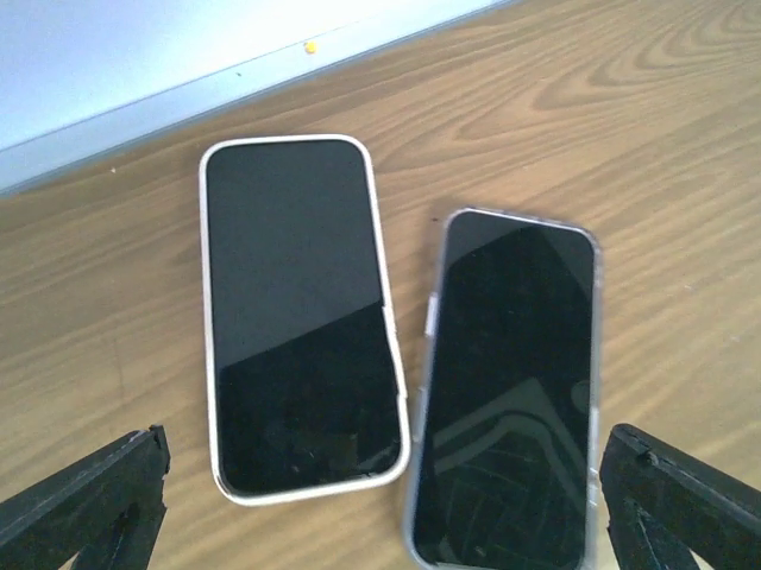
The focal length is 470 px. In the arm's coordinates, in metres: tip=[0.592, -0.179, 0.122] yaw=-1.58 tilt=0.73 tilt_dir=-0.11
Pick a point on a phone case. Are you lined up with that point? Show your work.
Phone case: pixel (382, 480)
Spot straight below the gripper: (363, 442)
Error right in the picture: about 0.007 m
Error up in the picture: about -0.015 m
Picture right, in the arm's axes = (cos(yaw), sin(yaw)) = (cos(-1.58), sin(-1.58)) = (-0.009, -1.000)
Picture up, in the arm's axes = (-sin(yaw), cos(yaw)) = (1.000, -0.009)
Move = error right * picture right + error up * picture up = 0.007 * (-0.009, -1.000) + (-0.015) * (1.000, -0.009) = (-0.015, -0.007) m
Target = tip + move = (0.592, -0.179) + (-0.015, -0.007) = (0.577, -0.186) m
Length of the move = sqrt((-0.015)^2 + (-0.007)^2) = 0.017 m
Lined up (within 0.02 m)? 0.017 < 0.02, so yes
